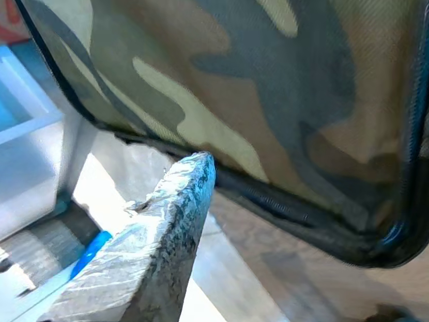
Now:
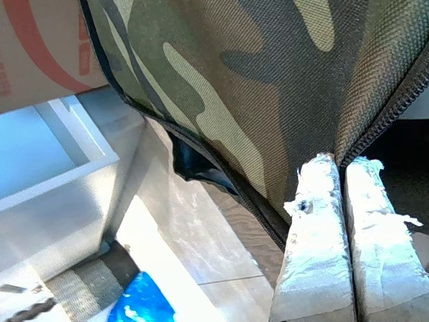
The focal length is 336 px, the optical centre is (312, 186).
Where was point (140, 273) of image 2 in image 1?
[101, 232]
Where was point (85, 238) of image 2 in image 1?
[38, 197]
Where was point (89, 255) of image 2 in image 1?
[44, 215]
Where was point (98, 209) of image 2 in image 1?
[50, 168]
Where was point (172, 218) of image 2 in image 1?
[129, 177]
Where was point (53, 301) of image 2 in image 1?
[9, 262]
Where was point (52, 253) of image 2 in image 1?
[3, 214]
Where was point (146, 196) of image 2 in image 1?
[101, 154]
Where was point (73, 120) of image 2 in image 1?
[8, 73]
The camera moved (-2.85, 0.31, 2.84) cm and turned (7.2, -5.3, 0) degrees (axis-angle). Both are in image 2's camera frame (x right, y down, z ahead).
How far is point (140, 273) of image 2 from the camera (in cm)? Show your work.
In image 1: (101, 232)
Lens distortion: small
With the camera's turn undone = (101, 232) rotated by (-7.2, 5.3, 0) degrees = (138, 272)
Parallax in x = 138 − 140 = -2 px, too small to triangulate
Depth by eye ≈ 169.8 cm
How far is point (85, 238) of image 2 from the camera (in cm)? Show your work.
In image 1: (38, 197)
Lens distortion: small
With the camera's turn undone = (38, 197) rotated by (-7.2, 5.3, 0) degrees = (84, 238)
Parallax in x = 84 − 85 = -1 px, too small to triangulate
Depth by eye ≈ 120.1 cm
